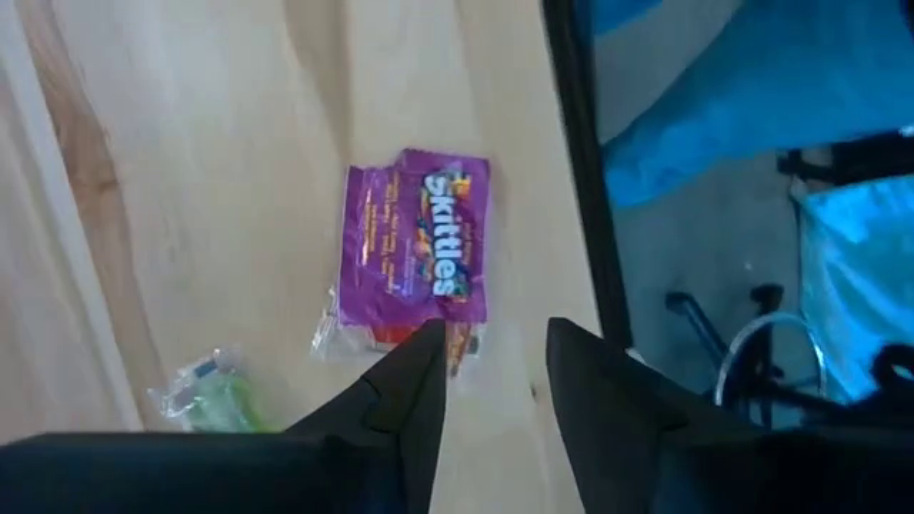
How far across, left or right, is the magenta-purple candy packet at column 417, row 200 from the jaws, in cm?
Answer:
Best guess: 3.1 centimetres to the left.
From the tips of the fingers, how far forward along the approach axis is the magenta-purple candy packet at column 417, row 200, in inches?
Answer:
About 4.9 inches along the axis.
